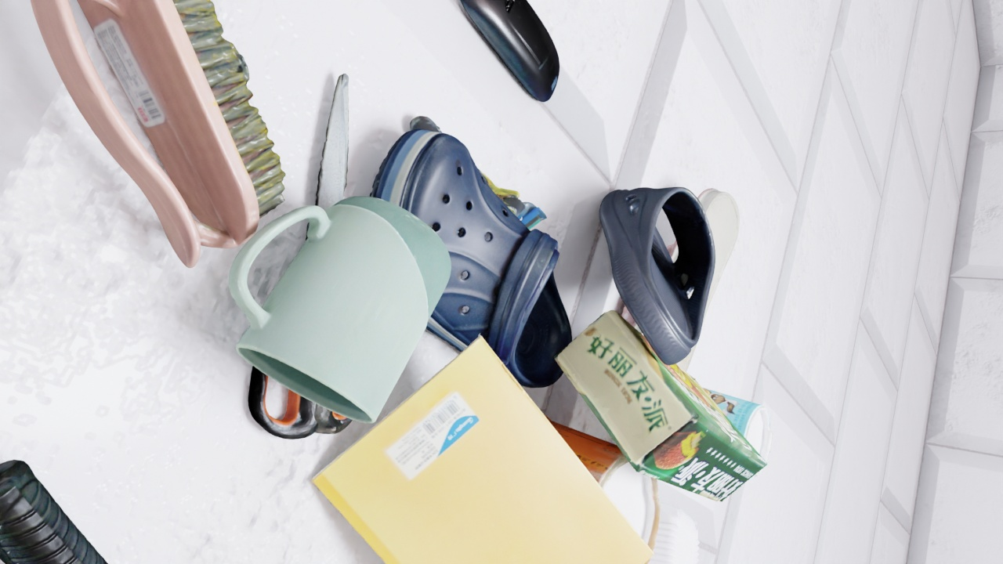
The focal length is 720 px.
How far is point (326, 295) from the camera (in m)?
0.354
